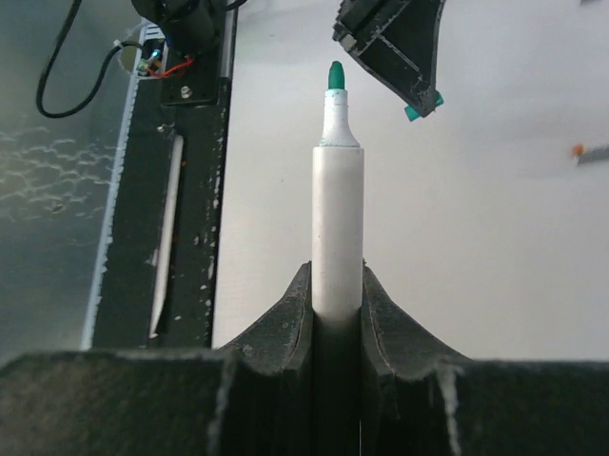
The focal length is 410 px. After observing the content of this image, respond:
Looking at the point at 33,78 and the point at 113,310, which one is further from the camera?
the point at 33,78

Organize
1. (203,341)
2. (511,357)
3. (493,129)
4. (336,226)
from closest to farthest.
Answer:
(336,226)
(511,357)
(203,341)
(493,129)

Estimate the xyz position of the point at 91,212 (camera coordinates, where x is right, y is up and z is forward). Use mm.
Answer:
(-237, 18, 481)

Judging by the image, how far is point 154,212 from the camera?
1.536ft

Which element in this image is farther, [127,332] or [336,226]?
[127,332]

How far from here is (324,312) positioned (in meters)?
0.10

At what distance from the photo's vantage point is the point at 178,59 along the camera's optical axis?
0.54 metres

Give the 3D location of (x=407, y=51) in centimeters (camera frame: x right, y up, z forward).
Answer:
(7.4, 12.7, 28.8)

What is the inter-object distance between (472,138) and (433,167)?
0.06 metres

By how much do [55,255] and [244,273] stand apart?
0.694ft

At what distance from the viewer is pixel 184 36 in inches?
19.86

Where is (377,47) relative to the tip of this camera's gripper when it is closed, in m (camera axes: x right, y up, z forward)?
(0.039, 0.144, 0.134)

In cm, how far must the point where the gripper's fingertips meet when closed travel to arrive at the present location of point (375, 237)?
28.1

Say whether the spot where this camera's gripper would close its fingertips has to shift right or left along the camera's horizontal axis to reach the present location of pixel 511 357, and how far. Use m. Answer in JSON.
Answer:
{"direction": "right", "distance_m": 0.179}

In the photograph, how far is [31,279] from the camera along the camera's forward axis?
462mm

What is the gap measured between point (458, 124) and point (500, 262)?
167 millimetres

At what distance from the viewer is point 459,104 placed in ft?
1.52

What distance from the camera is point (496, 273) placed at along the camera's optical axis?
39.0 centimetres

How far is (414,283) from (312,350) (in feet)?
1.07

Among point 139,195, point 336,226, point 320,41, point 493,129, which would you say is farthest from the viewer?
point 320,41

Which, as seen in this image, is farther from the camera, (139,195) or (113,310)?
(139,195)

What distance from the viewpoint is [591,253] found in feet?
1.25

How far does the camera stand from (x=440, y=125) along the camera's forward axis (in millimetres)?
459

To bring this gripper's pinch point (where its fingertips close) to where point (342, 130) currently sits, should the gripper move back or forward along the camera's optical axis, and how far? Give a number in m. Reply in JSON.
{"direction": "back", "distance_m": 0.055}

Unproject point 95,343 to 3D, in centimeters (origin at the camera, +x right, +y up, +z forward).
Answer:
(-20.5, -11.5, 42.4)

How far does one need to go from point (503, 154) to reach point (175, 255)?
37.3cm

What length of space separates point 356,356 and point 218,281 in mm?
351
